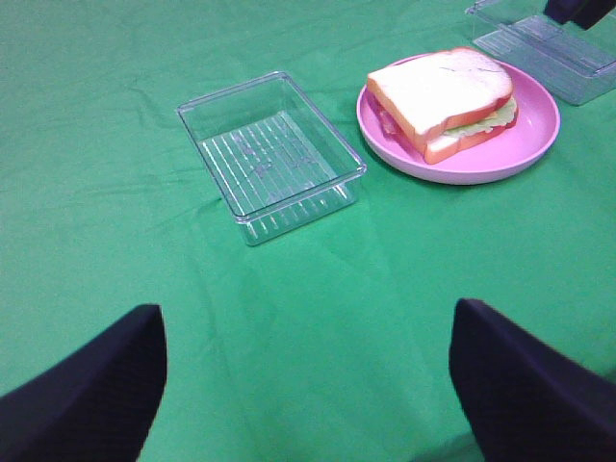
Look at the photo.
Between pixel (36, 99) and pixel (56, 408), the one more in the foreground is pixel (56, 408).
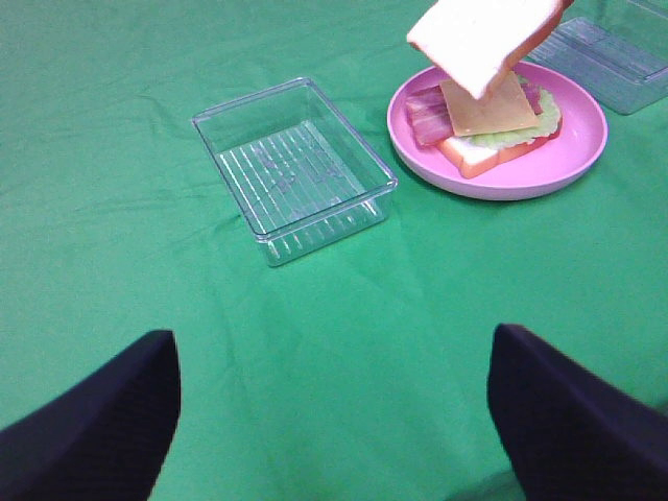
Between pixel (210, 41) and pixel (252, 289), the one more in the foreground is pixel (252, 289).
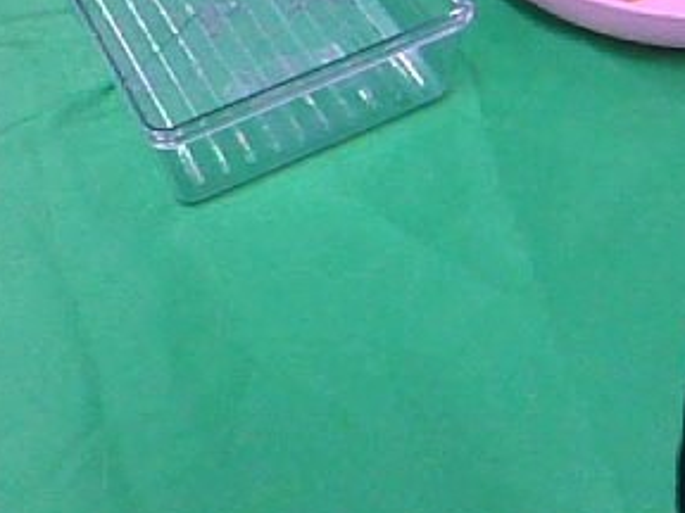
Between pixel (431, 89) and pixel (308, 366), the one more in the foreground is pixel (308, 366).
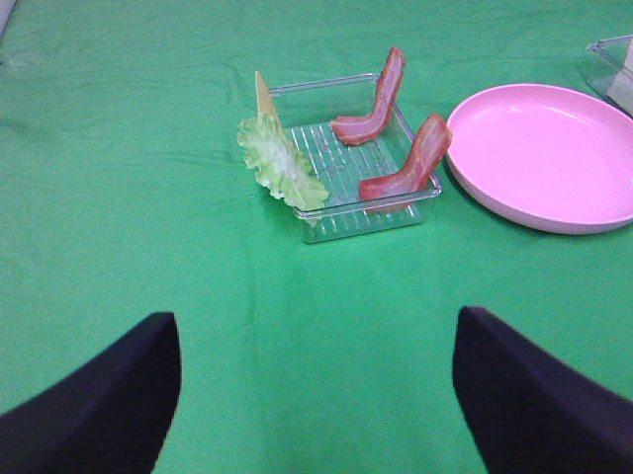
Between pixel (200, 284) and pixel (327, 102), the one more in the foreground is pixel (200, 284).
